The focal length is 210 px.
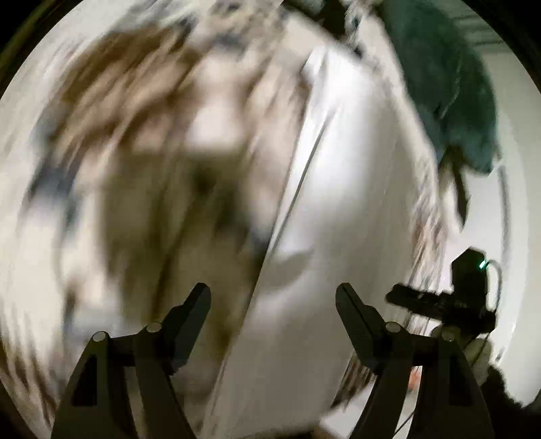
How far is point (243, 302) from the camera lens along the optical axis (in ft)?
0.521

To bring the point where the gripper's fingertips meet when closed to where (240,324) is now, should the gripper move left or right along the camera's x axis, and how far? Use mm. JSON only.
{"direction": "left", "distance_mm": 25}

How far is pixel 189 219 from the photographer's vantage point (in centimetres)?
13.2

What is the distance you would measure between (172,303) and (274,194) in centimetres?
11.6

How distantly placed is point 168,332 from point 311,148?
0.190 m

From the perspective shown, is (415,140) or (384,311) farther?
(415,140)

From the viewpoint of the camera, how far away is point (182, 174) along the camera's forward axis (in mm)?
127

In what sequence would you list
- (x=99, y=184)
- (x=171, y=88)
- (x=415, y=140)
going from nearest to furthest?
(x=99, y=184) < (x=171, y=88) < (x=415, y=140)

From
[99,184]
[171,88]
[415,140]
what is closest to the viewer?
[99,184]

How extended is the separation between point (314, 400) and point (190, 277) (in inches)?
10.69

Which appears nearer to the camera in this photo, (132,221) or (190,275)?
(132,221)

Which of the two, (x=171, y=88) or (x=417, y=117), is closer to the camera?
(x=171, y=88)

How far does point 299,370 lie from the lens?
0.202m

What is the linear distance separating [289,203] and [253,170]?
0.045 meters

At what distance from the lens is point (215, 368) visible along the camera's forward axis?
0.144 meters

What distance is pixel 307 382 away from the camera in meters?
0.212

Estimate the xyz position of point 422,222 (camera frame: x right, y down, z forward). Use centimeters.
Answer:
(36.4, -1.6, 40.6)

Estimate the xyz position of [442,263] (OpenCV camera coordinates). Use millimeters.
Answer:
(689, 139, 617)

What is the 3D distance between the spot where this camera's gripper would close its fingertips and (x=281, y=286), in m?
0.053

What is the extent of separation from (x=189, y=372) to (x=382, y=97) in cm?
50.3

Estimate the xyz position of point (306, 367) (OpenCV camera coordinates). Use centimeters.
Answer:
(4.3, 16.8, 20.9)

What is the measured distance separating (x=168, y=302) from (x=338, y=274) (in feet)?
0.586

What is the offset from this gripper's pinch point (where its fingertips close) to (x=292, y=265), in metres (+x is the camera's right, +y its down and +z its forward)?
(0.020, -0.001, 0.056)

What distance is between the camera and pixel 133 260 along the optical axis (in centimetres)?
11.1

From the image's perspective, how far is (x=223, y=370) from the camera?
0.149m

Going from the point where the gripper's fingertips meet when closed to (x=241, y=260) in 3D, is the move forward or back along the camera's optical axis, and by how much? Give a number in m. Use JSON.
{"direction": "forward", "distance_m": 0.026}

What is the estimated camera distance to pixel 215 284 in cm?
14.5
